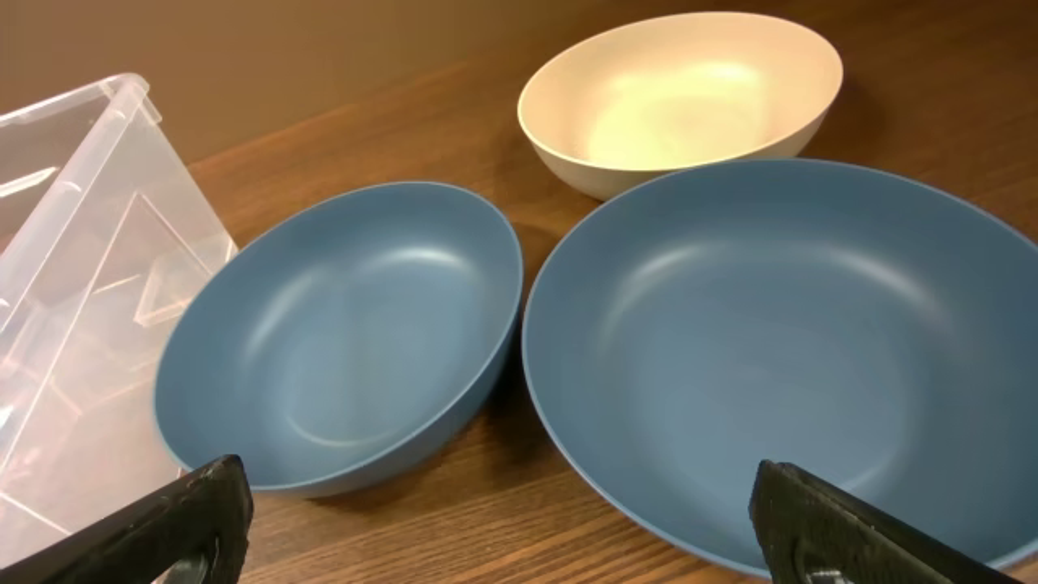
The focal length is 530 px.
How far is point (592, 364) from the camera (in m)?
0.254
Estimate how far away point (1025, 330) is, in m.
0.196
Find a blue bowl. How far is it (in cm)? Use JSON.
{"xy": [333, 359], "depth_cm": 31.1}
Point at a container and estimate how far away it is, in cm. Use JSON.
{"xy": [117, 244], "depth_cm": 27.9}
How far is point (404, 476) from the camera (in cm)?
24.8
